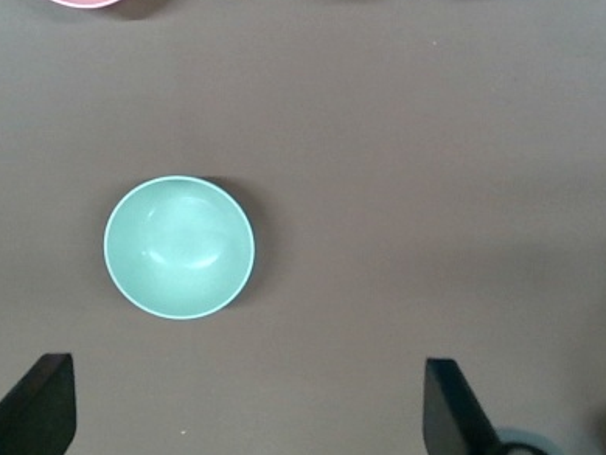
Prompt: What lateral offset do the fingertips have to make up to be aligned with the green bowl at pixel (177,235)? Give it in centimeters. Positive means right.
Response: -9.9

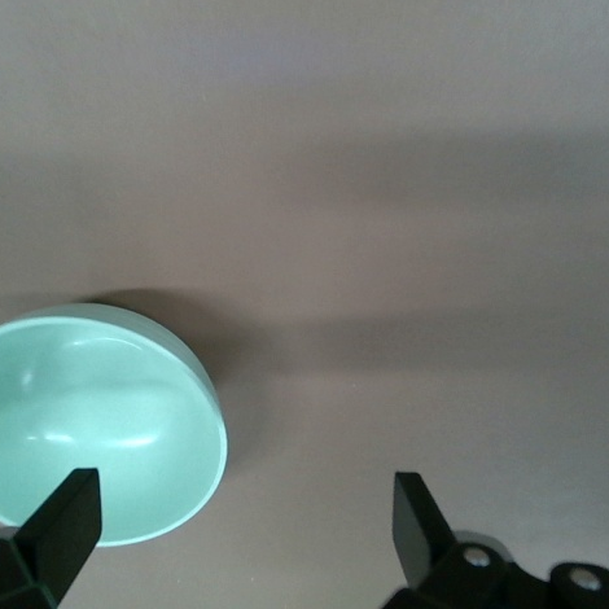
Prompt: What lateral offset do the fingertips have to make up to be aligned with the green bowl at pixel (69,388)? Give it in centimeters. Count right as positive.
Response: -10.8

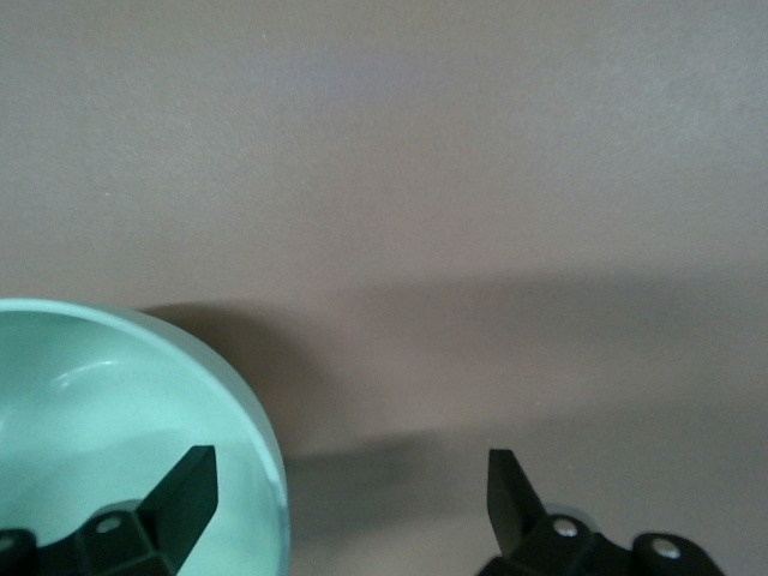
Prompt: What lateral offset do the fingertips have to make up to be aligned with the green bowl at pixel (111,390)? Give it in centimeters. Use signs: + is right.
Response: -9.4

